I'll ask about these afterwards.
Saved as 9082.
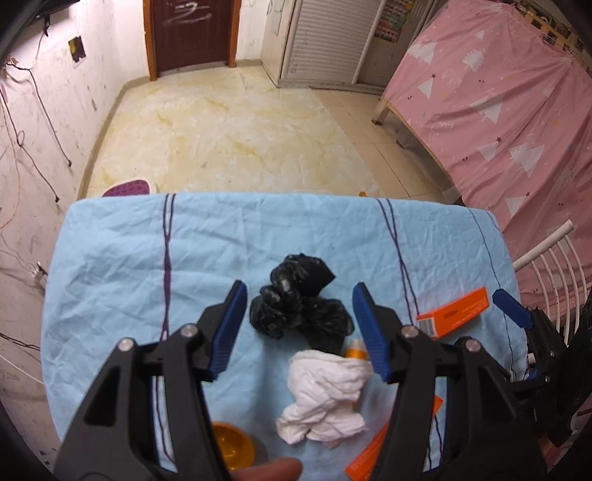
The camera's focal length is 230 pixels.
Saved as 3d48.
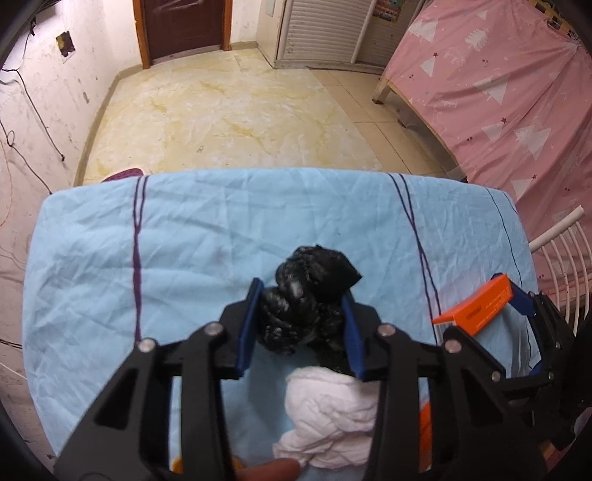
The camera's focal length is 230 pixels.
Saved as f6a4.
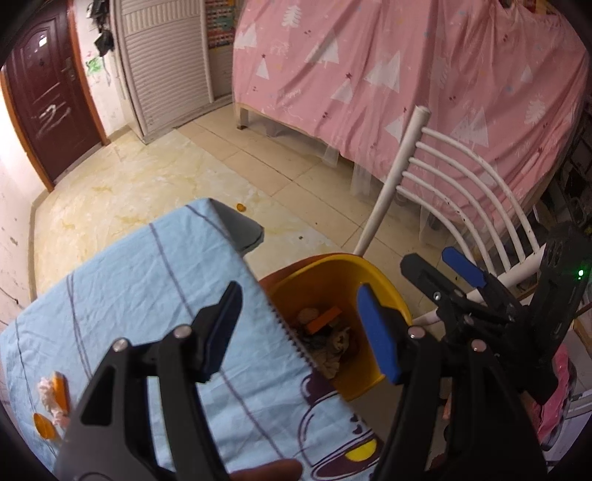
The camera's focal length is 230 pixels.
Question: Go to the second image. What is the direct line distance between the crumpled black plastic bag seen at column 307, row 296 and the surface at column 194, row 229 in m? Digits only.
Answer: 0.083

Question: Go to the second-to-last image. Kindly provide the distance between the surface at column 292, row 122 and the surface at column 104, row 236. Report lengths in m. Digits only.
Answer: 1.347

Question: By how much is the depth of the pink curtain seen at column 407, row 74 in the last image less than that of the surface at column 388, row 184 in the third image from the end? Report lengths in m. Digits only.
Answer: 0.581

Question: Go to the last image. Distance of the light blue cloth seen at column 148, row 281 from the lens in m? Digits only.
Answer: 0.211

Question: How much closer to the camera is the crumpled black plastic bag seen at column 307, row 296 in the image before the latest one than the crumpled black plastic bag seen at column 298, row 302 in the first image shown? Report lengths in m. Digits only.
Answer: 0.031

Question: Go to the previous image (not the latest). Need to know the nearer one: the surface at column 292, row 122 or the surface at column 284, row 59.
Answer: surface at column 292, row 122

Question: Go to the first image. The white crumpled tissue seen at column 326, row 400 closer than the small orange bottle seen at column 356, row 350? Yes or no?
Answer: Yes

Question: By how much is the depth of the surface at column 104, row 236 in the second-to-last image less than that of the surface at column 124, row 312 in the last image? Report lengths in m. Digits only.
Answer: 0.072

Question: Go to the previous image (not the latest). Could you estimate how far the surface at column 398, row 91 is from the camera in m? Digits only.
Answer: 1.298

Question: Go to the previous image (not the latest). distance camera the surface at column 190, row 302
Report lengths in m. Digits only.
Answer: 0.116

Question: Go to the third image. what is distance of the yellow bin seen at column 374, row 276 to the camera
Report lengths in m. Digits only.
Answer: 0.365

